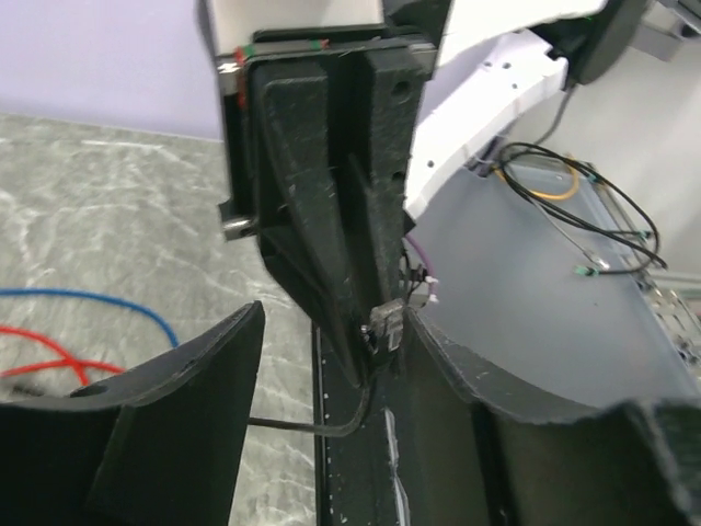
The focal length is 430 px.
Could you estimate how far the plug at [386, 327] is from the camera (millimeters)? 160 millimetres
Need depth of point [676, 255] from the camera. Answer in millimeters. 1186 millimetres
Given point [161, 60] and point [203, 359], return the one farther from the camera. Point [161, 60]
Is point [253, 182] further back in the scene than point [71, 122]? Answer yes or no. No
